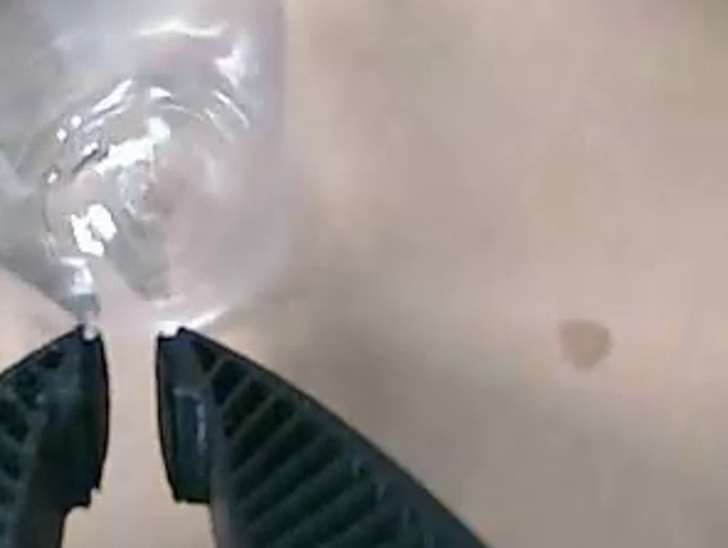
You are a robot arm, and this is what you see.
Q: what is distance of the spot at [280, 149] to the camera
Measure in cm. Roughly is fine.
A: 16 cm from the camera.
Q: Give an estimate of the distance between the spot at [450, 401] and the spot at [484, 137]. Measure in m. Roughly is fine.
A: Around 0.04 m, point to point.
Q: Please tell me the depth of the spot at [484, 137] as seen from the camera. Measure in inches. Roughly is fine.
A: I'd estimate 6 in.
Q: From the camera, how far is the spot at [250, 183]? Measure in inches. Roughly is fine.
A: The spot at [250, 183] sits about 6 in away.
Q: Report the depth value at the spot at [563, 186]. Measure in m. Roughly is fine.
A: Roughly 0.16 m.
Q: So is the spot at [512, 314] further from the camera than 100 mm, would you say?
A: Yes
